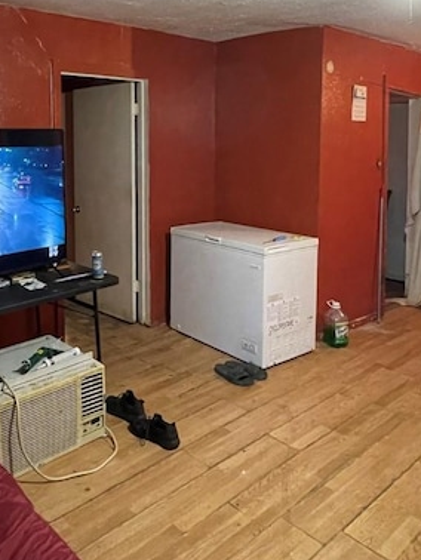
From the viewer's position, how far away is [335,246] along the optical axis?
13.1ft

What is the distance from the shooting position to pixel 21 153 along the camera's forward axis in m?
2.60

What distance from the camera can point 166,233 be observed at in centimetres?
409

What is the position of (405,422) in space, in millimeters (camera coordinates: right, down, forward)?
(974, 686, 3096)

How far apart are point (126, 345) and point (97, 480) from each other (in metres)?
1.47

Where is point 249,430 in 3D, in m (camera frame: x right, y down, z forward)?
(0.17, 0.72, 2.91)

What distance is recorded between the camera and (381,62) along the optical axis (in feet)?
13.2

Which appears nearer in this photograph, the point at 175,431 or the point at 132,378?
the point at 175,431

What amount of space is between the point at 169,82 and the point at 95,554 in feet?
9.86

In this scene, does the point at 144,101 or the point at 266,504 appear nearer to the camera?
the point at 266,504

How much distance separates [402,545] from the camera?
228 cm

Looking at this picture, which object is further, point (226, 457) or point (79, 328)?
point (79, 328)

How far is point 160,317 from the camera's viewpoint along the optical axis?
13.9 feet

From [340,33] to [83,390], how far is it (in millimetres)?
2887

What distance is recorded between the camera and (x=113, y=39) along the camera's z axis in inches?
128

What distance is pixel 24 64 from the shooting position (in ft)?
9.20

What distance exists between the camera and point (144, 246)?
3995mm

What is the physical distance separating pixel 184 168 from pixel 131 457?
7.43ft

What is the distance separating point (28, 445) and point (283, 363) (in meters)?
1.80

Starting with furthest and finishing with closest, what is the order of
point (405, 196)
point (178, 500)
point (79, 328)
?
point (405, 196) > point (79, 328) > point (178, 500)

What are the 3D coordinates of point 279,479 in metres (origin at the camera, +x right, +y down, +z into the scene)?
(0.27, 0.82, 2.56)

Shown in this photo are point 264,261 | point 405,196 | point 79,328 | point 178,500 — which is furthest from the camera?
point 405,196

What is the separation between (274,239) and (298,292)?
377 mm
